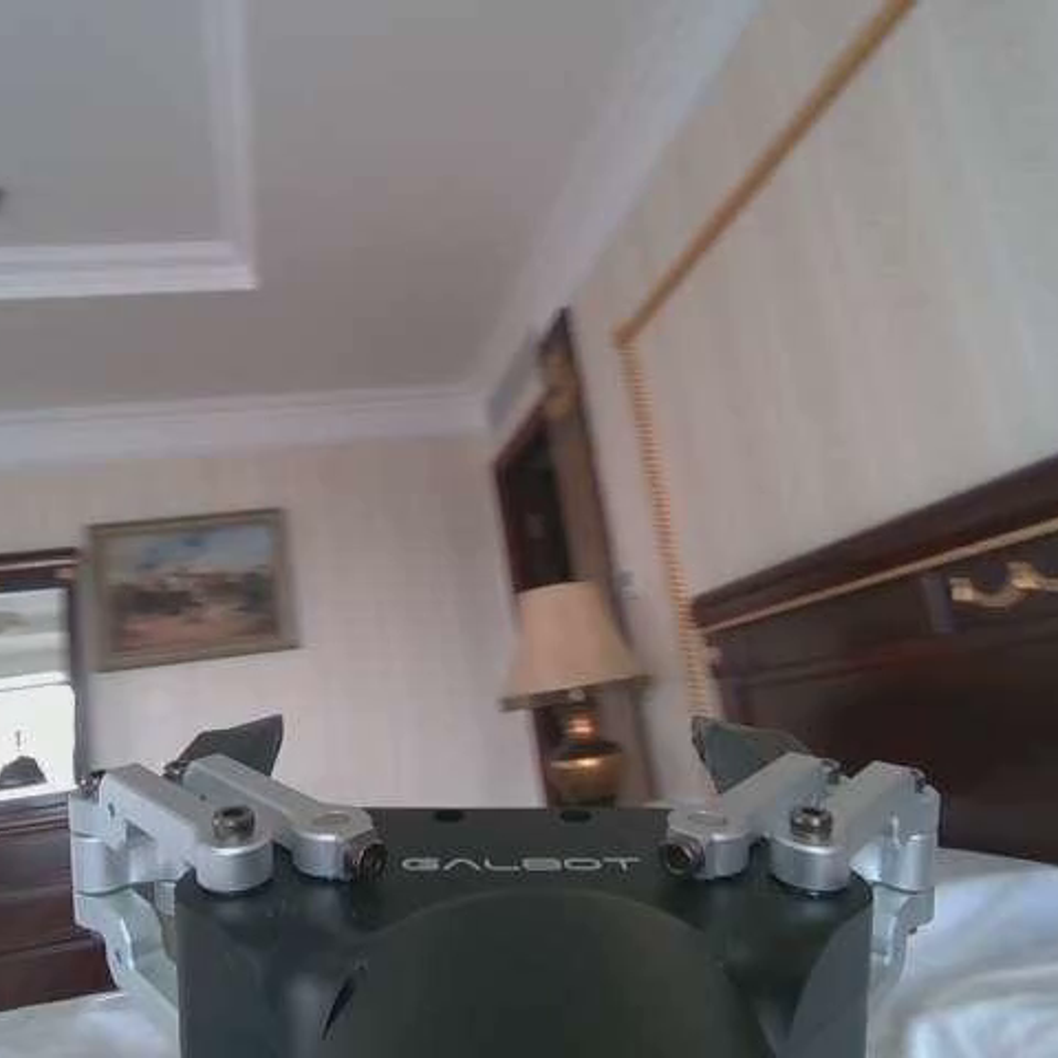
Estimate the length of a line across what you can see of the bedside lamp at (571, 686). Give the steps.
Physical size ~ 57.3 cm
Opposite edges: (556, 788), (588, 583)
Size in pixels = sqrt((588 - 556)**2 + (788 - 583)**2) = 207 px
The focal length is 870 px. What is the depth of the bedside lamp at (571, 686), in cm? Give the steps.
Distance from the camera = focal length * physical size / size in pixels = 870 * 57.3 / 207 = 240.8 cm
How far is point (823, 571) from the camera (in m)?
1.571
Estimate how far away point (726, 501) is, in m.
1.995
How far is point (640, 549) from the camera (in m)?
2.481
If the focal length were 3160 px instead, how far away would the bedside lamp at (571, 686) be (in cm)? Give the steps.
Distance from the camera = focal length * physical size / size in pixels = 3160 * 57.3 / 207 = 874.7 cm
